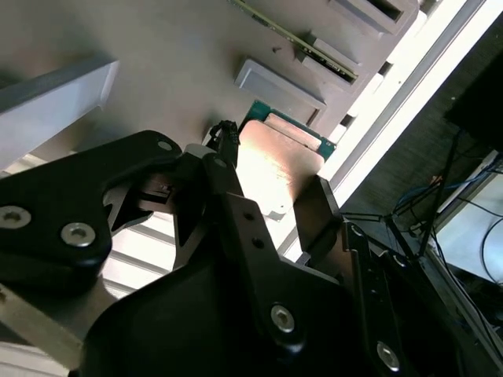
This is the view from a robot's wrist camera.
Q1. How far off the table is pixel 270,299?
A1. 0.160 m

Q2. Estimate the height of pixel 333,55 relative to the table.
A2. 0.026 m

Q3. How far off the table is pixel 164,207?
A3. 0.115 m

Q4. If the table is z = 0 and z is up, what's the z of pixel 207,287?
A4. 0.154 m

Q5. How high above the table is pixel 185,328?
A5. 0.166 m

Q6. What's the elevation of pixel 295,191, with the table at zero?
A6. 0.073 m

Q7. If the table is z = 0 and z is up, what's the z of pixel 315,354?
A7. 0.167 m

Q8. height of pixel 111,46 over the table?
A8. 0.000 m

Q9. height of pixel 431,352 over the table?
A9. 0.157 m

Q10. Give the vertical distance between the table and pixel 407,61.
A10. 0.000 m

